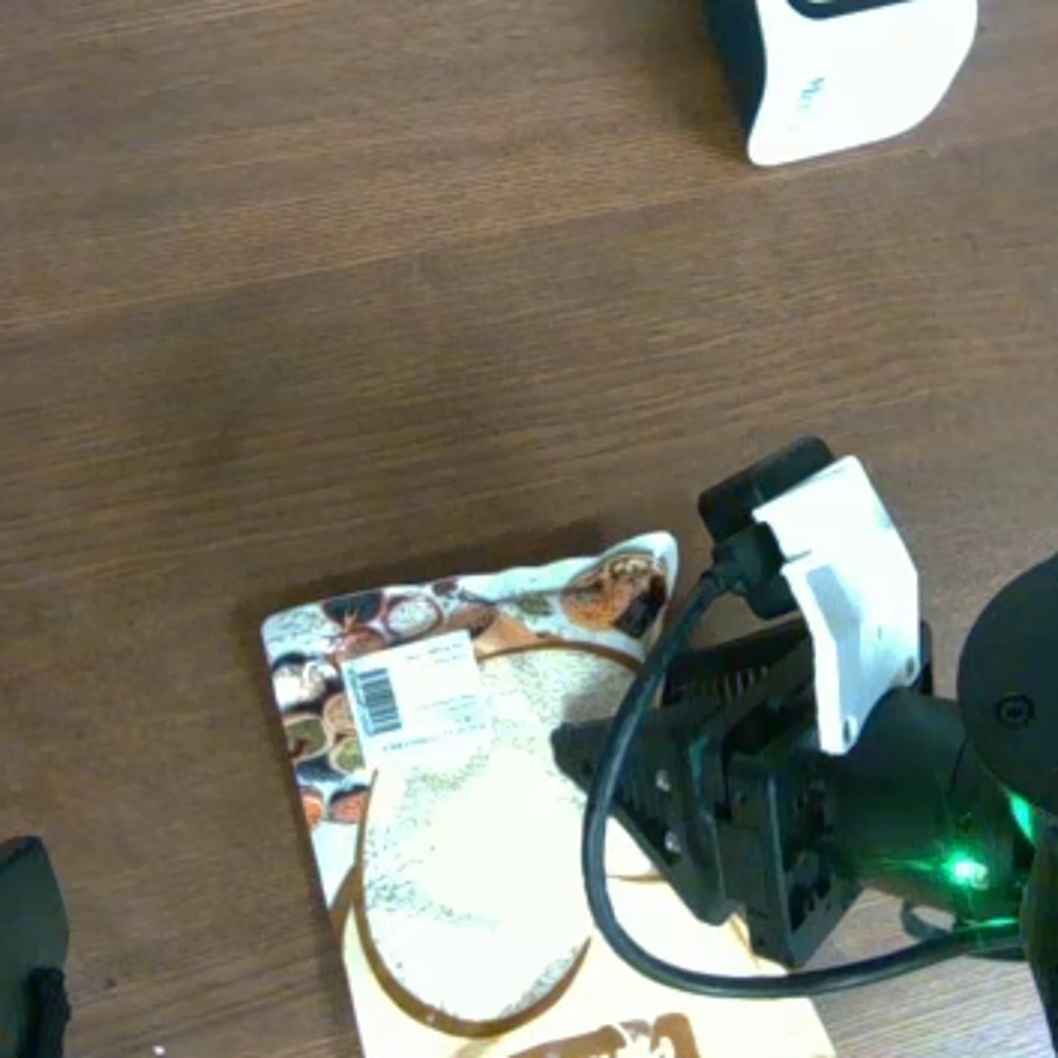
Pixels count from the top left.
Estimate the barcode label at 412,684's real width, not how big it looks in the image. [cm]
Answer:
4.7 centimetres
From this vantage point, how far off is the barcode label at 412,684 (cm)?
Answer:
35.8 centimetres
